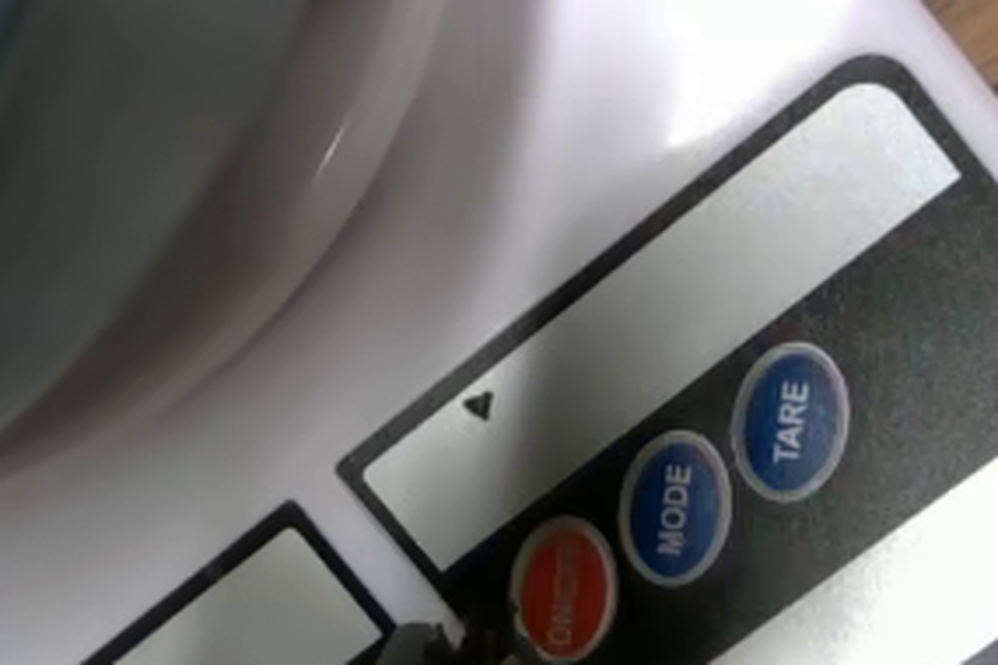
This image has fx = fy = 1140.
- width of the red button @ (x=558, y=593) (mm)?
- 10 mm
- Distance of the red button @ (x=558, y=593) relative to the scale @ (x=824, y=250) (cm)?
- 4.4 cm
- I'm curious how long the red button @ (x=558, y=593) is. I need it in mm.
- 15 mm
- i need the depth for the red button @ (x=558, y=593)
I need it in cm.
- 11.6 cm
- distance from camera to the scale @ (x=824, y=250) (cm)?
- 11.0 cm
